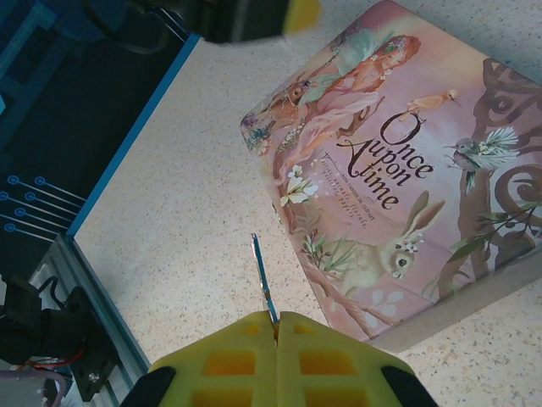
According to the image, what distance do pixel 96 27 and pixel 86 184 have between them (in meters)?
0.324

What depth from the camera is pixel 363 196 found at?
22.5 centimetres

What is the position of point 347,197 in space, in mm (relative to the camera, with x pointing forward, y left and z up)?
(233, -53, 7)

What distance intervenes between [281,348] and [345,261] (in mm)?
150

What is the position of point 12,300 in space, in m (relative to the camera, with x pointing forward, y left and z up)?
(0.404, 0.320, -0.115)

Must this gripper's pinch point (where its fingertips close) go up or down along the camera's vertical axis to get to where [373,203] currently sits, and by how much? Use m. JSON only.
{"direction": "up", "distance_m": 0.037}

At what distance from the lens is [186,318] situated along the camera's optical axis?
1.294ft

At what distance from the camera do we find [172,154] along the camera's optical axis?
1.885ft

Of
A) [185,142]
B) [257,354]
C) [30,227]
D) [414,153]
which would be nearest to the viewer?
[257,354]

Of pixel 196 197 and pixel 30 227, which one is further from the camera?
pixel 30 227

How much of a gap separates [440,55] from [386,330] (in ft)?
0.630

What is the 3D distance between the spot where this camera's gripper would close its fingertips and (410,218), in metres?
0.138

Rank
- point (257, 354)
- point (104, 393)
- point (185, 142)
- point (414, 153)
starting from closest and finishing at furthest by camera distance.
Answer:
point (257, 354)
point (414, 153)
point (104, 393)
point (185, 142)

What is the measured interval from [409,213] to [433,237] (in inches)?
0.83

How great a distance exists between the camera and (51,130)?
660mm

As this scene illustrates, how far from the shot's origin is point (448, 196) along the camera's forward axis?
0.192 m

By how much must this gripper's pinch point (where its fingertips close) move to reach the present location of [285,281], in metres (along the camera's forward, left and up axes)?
(0.243, -0.012, -0.040)

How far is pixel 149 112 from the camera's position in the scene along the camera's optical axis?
731 millimetres

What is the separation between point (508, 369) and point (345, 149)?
18.1cm

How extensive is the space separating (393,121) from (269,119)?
12.2 cm

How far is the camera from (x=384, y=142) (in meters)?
0.233

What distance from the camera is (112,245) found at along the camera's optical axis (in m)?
0.568

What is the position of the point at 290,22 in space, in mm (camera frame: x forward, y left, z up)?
(225, -12, 126)

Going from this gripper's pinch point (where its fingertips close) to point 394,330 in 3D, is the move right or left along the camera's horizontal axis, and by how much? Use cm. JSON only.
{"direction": "right", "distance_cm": 6.7}

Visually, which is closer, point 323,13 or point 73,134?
point 323,13

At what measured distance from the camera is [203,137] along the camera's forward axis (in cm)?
53.7

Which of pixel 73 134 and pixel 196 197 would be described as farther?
pixel 73 134
